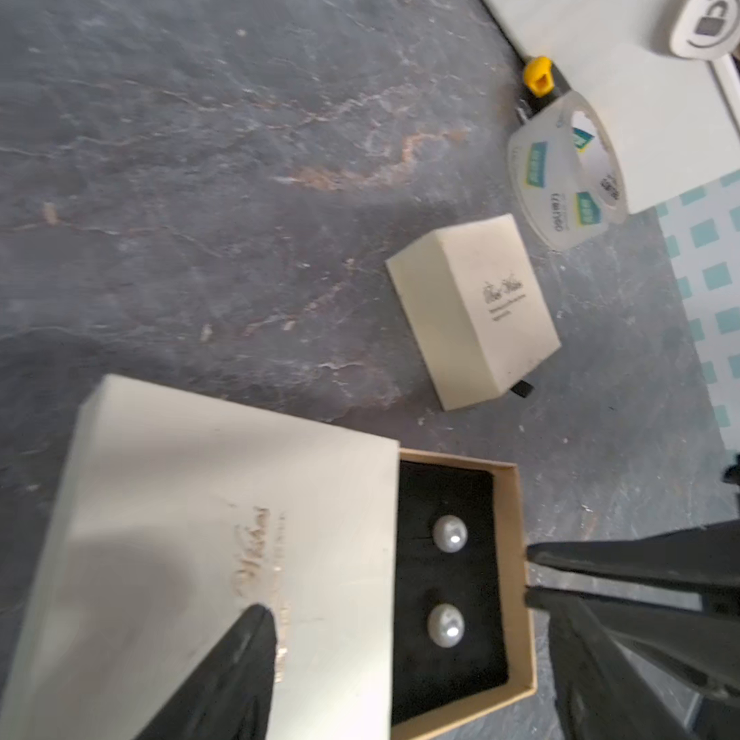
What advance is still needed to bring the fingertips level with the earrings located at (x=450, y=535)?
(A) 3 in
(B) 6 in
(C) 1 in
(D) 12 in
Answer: (A)
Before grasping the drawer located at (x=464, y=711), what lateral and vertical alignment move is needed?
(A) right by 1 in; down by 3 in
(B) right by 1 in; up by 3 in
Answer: (A)
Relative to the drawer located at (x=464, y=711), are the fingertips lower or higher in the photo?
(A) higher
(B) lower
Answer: (A)
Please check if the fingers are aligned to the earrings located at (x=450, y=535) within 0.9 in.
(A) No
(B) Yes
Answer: (A)
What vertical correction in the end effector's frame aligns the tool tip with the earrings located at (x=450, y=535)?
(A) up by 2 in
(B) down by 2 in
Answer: (B)
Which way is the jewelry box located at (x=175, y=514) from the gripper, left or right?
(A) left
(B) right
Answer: (A)
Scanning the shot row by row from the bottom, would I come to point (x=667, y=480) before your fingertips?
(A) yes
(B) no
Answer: (B)
